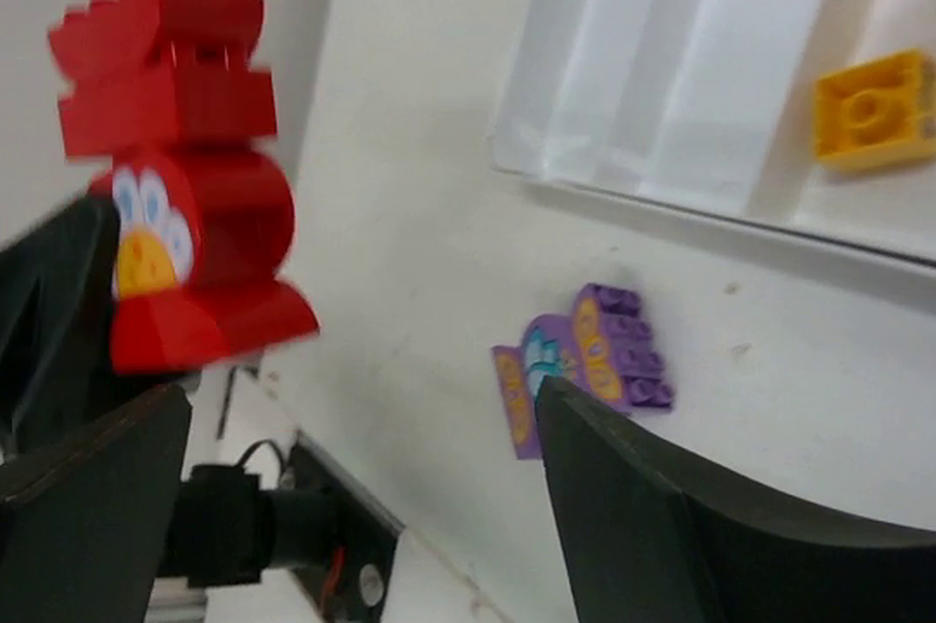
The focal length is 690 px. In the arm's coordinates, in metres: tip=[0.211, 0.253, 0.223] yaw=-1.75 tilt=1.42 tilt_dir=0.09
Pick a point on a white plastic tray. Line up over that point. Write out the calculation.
White plastic tray: at (691, 7)
Where the gripper would land: (856, 462)
Gap right in the picture ≈ -0.007 m
Gap up in the picture ≈ 0.209 m
Picture right, in the arm's axes = (cos(yaw), sin(yaw)) = (cos(-1.75), sin(-1.75)) = (-0.178, -0.984)
Picture up, in the arm's axes = (-sin(yaw), cos(yaw)) = (0.984, -0.178)
Move = gap right × picture right + gap up × picture up = -0.007 × (-0.178, -0.984) + 0.209 × (0.984, -0.178) = (0.207, -0.030) m
New position = tip + move = (0.211, 0.253) + (0.207, -0.030) = (0.418, 0.223) m
Distance to move = √(0.207² + (-0.030)²) = 0.209 m
Already lined up (within 0.02 m)? 0.209 ≥ 0.02, so no
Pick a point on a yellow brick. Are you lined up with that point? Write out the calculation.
Yellow brick: at (872, 109)
Where the gripper would land: (856, 462)
Gap right in the picture ≈ 0.048 m
Gap up in the picture ≈ 0.110 m
Picture right, in the arm's axes = (cos(yaw), sin(yaw)) = (cos(-1.75), sin(-1.75)) = (-0.178, -0.984)
Picture up, in the arm's axes = (-sin(yaw), cos(yaw)) = (0.984, -0.178)
Move = gap right × picture right + gap up × picture up = 0.048 × (-0.178, -0.984) + 0.110 × (0.984, -0.178) = (0.100, -0.067) m
New position = tip + move = (0.211, 0.253) + (0.100, -0.067) = (0.311, 0.186) m
Distance to move = √(0.100² + (-0.067)²) = 0.120 m
Lined up (within 0.02 m)? 0.120 ≥ 0.02, so no
